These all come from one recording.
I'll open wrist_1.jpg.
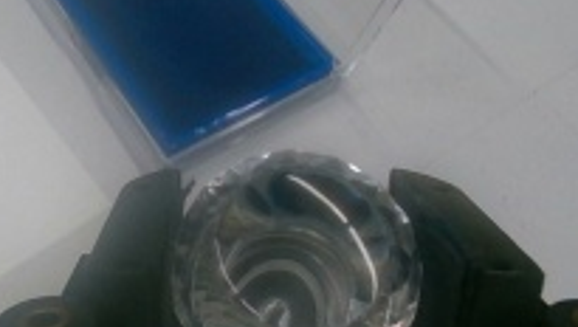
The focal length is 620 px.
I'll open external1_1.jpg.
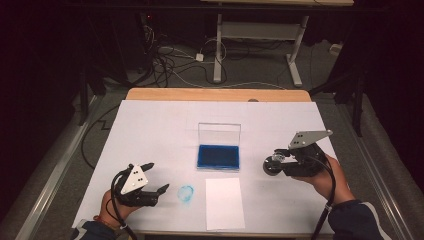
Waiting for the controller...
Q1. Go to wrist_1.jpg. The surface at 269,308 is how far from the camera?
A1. About 8.5 centimetres

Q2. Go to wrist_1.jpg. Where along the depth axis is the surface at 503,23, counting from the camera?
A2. About 31.1 centimetres

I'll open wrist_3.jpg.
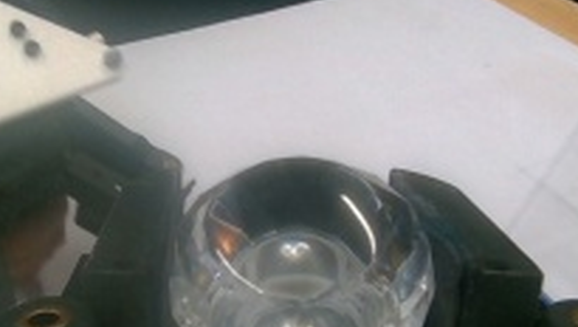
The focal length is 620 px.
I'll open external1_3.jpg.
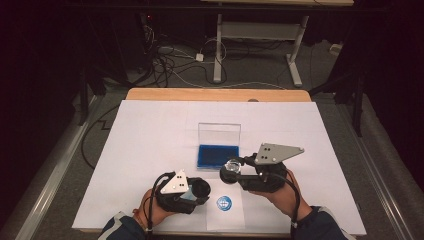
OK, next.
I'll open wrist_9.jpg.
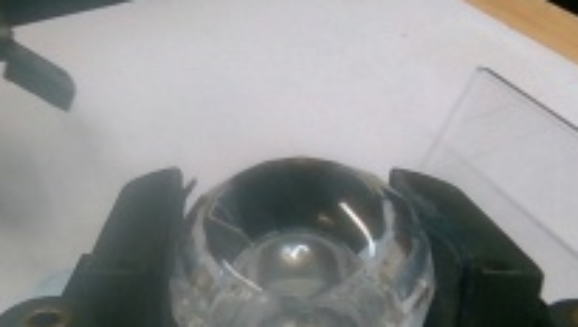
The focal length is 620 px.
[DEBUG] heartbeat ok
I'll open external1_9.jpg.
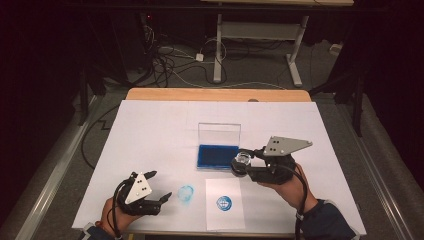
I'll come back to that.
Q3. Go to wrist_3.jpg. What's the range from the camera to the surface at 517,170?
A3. About 38.9 centimetres

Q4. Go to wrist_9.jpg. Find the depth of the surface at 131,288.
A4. About 7.0 centimetres

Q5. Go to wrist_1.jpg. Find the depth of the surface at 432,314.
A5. About 8.6 centimetres

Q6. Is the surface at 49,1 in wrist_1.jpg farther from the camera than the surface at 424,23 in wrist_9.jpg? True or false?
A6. False

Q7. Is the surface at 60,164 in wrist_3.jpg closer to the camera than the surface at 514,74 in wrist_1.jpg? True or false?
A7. True

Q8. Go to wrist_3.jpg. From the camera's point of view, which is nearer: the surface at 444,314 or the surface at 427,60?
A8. The surface at 444,314

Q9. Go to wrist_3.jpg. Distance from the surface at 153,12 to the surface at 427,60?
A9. About 67.3 centimetres

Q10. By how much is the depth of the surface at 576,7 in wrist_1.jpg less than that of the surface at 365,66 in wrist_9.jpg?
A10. 13.9 centimetres

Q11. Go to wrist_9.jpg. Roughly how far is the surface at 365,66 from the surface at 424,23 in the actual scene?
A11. About 8.6 centimetres

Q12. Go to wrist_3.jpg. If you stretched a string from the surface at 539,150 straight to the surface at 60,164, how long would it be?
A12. About 30.5 centimetres

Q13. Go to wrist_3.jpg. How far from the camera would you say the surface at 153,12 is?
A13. About 104.9 centimetres

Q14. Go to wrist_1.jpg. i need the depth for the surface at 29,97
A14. About 25.4 centimetres

